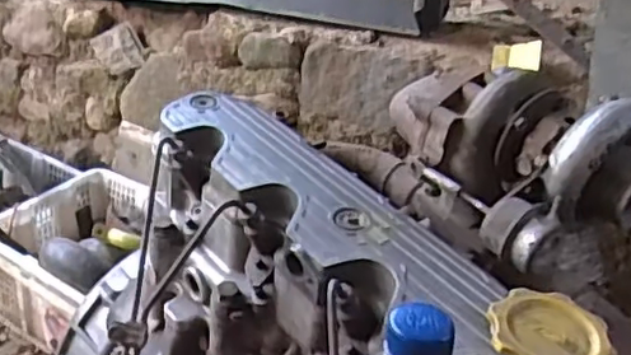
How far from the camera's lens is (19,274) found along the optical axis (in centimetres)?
124.9

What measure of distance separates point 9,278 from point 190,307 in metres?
0.732

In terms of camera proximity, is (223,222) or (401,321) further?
(223,222)

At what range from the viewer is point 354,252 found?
0.585 m

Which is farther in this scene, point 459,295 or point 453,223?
point 453,223

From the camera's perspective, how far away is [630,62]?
1.066 meters

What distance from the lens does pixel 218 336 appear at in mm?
657

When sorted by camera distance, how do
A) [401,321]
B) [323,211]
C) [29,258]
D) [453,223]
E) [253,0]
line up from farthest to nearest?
1. [253,0]
2. [29,258]
3. [453,223]
4. [323,211]
5. [401,321]

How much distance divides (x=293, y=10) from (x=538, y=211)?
901 mm

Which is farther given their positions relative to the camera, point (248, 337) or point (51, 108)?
point (51, 108)

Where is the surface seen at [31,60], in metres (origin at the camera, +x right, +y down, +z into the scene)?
(-0.682, -0.281, 1.712)

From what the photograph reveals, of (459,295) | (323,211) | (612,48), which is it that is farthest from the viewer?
(612,48)

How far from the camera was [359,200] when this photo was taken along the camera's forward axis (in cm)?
63.6

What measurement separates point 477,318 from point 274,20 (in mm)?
990

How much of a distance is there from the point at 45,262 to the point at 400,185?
0.674 metres

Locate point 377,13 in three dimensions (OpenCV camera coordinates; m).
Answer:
(0.109, -0.297, 1.362)

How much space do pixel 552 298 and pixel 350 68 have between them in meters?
0.847

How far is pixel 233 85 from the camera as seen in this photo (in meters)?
1.449

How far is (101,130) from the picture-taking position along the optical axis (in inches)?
64.52

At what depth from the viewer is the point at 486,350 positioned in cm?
51.1

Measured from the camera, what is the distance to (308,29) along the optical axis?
1.385m

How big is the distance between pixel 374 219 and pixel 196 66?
952 mm

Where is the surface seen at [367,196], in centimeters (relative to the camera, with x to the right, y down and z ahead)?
(4.2, 1.6, 64.3)
